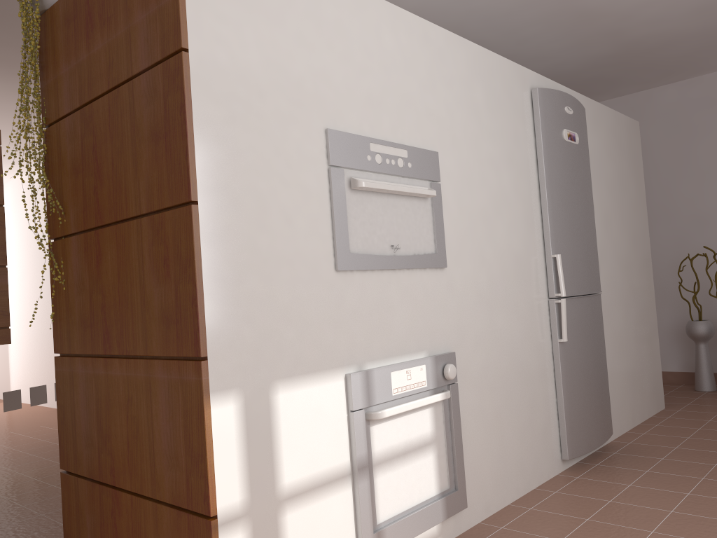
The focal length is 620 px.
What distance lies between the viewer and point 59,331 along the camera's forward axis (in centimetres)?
214

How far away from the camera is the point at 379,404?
205 centimetres

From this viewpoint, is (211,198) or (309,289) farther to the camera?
(309,289)

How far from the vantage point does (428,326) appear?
2309mm

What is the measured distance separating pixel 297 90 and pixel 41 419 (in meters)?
5.06

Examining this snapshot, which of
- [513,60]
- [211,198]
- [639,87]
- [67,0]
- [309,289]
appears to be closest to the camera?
[211,198]

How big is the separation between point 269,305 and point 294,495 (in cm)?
55

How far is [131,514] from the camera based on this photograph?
1.83 m

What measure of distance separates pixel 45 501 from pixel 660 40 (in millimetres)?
4657

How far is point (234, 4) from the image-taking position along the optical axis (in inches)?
68.8

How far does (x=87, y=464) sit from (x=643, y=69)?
466cm

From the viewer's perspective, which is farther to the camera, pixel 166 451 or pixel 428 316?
pixel 428 316

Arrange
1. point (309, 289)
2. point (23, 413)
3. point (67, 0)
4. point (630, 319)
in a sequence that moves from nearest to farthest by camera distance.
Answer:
point (309, 289) → point (67, 0) → point (630, 319) → point (23, 413)

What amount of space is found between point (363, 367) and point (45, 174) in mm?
1243

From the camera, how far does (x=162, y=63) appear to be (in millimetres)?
1669

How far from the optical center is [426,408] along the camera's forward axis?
2.24 meters

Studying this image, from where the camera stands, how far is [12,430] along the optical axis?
5.24m

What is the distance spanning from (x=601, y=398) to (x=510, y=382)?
2.90 feet

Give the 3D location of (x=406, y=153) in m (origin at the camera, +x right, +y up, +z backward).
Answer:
(0.18, 0.42, -2.28)

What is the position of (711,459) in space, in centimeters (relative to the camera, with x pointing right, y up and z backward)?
(173, -94, -305)

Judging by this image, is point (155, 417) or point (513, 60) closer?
point (155, 417)

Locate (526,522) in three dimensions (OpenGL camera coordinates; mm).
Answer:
(655, -989, -2426)

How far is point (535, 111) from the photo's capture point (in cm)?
309
